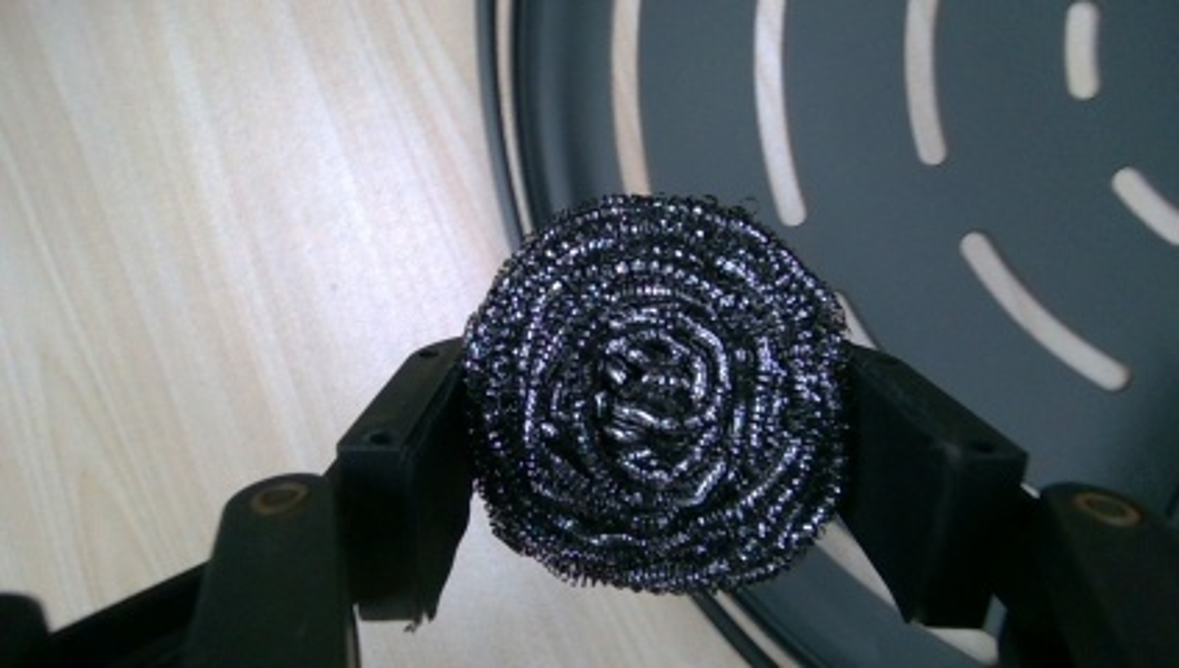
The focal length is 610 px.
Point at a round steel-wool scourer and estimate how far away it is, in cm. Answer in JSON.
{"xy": [657, 354], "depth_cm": 7.0}
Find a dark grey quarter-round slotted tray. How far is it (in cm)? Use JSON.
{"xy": [1041, 143], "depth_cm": 16.2}
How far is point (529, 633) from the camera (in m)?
0.18
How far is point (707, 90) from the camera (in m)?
0.17
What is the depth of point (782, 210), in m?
0.17
